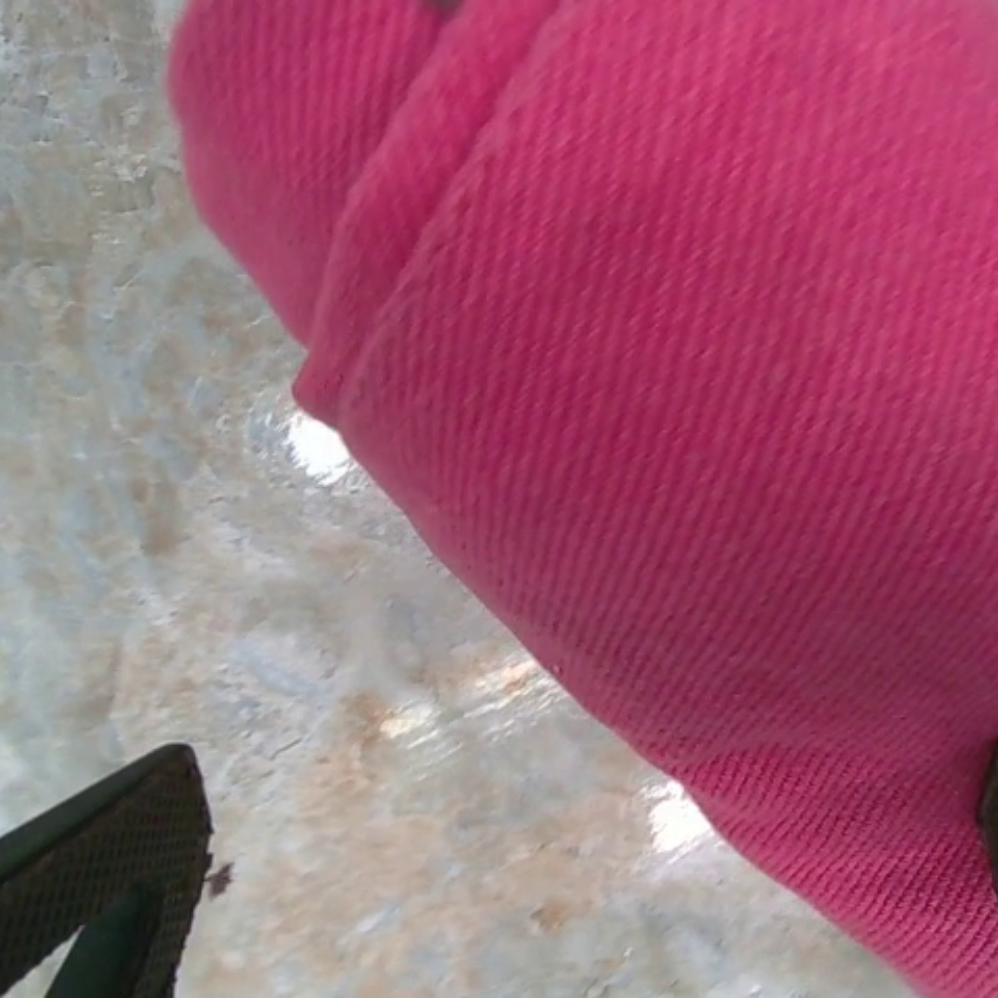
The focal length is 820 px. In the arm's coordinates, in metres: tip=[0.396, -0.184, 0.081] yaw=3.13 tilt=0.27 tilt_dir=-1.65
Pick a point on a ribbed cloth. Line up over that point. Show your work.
Ribbed cloth: pixel (789, 344)
Going straight down, the gripper lands at: (587, 593)
Gap right in the picture ≈ 0.019 m
Gap up in the picture ≈ 0.051 m
Picture right, in the arm's axes = (cos(yaw), sin(yaw)) = (cos(3.13), sin(3.13)) = (-1.000, 0.012)
Picture up, in the arm's axes = (-sin(yaw), cos(yaw)) = (-0.012, -1.000)
Move = gap right × picture right + gap up × picture up = 0.019 × (-1.000, 0.012) + 0.051 × (-0.012, -1.000) = (-0.020, -0.051) m
New position = tip + move = (0.396, -0.184) + (-0.020, -0.051) = (0.376, -0.235) m
Length of the move = √((-0.020)² + (-0.051)²) = 0.055 m
Lined up already (within 0.02 m)? 0.055 ≥ 0.02, so no
